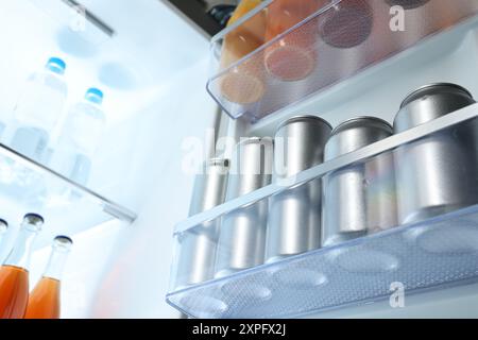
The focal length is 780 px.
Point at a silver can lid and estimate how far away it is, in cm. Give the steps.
Location: (433, 91)
Endpoints: (405, 97), (465, 88)
Apparent span = sqrt((465 - 405)^2 + (97 - 88)^2) = 61 px
Actual span: about 5.3 cm
Depth = focal length * actual span / apparent span = 780 * 5.3 / 61 = 67.8 cm
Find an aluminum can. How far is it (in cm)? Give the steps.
Location: (299, 199)
Endpoints: (289, 255), (305, 116)
Apparent span = sqrt((305 - 289)^2 + (255 - 116)^2) = 140 px
Actual span: about 12.7 cm
Depth = focal length * actual span / apparent span = 780 * 12.7 / 140 = 70.8 cm
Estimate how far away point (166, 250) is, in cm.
91.5
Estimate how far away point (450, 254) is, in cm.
64.5
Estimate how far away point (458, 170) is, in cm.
62.8
